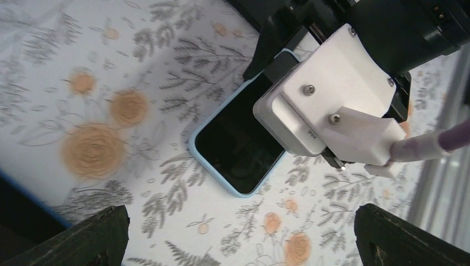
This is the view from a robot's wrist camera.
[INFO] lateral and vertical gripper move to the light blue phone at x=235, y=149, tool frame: Left: 4 mm and down: 33 mm.
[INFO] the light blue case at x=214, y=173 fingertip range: 112 mm.
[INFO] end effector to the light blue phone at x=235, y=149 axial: 117 mm.
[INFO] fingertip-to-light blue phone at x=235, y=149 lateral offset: Left: 4 mm.
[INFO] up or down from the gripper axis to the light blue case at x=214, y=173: Down.
